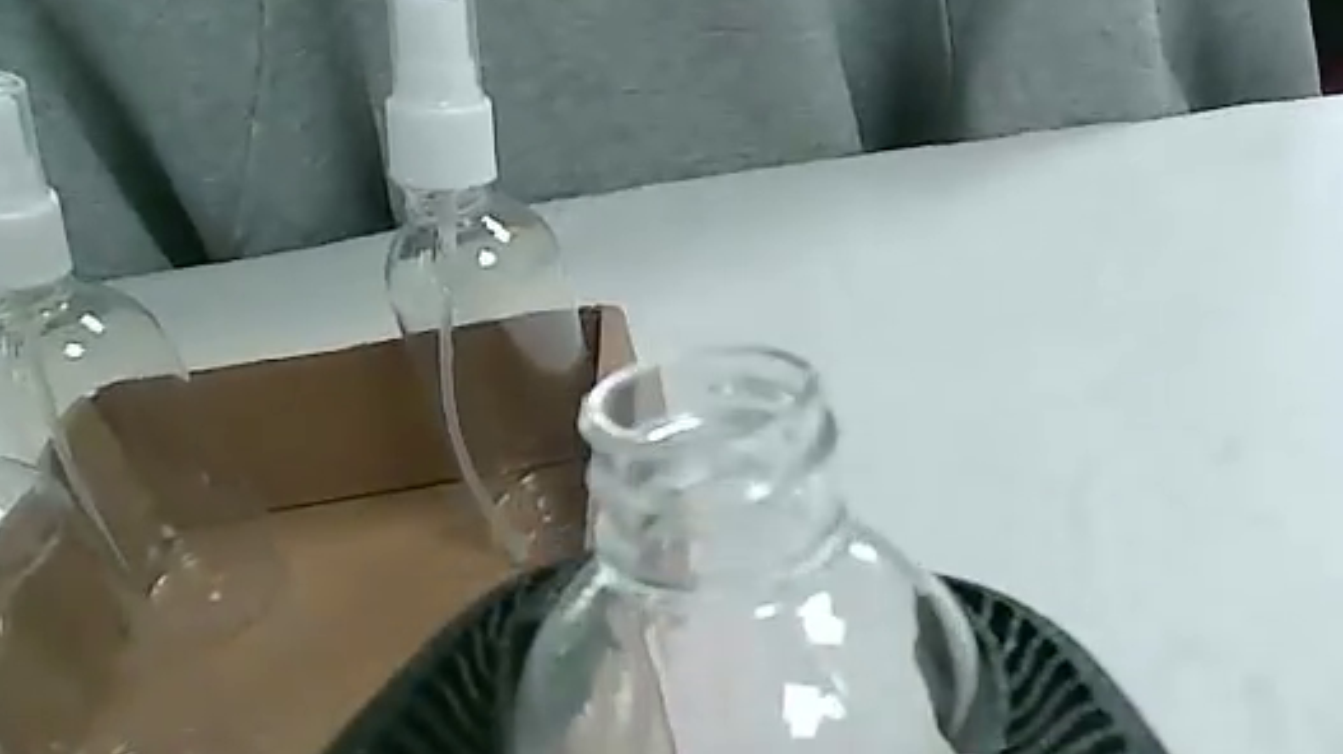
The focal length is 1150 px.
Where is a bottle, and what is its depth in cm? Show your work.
Pixel: (480, 289)
Endpoints: (391, 293), (553, 241)
Size in the image = √((553 − 391)² + (293 − 241)²) = 170 px
Physical size ≈ 4.2 cm
Depth = focal length × physical size ÷ size in the image = 1150 × 4.2 ÷ 170 = 28.4 cm
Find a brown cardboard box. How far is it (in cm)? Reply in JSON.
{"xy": [337, 439], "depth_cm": 36.2}
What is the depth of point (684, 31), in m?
0.49
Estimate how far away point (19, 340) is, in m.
0.27
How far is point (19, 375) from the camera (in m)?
0.28
